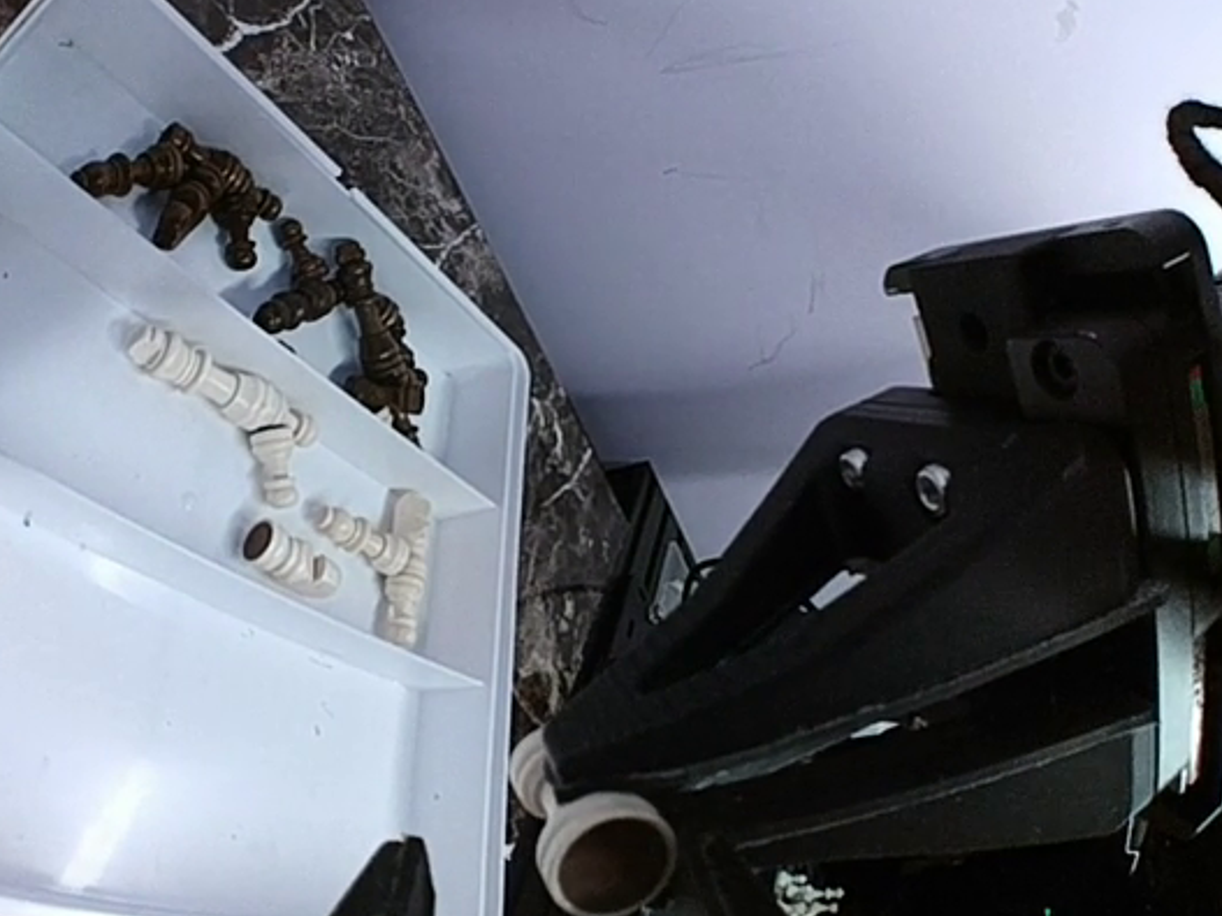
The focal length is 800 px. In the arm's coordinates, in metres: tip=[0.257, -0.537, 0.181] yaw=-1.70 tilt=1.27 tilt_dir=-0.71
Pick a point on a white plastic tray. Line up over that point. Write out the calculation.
White plastic tray: pixel (82, 724)
Where the gripper would land: (23, 812)
Error right in the image ~ 0.015 m
Error up in the image ~ 0.028 m
Image right, in the arm's axes = (cos(yaw), sin(yaw)) = (cos(-1.70), sin(-1.70)) = (-0.129, -0.992)
Image up, in the arm's axes = (-sin(yaw), cos(yaw)) = (0.992, -0.129)
Move = error right * image right + error up * image up = 0.015 * (-0.129, -0.992) + 0.028 * (0.992, -0.129) = (0.026, -0.018) m
Goal = tip + move = (0.257, -0.537) + (0.026, -0.018) = (0.283, -0.555) m
Length of the move = sqrt(0.026**2 + (-0.018)**2) = 0.032 m
Lined up before the move (within 0.02 m)? 0.032 >= 0.02, so no
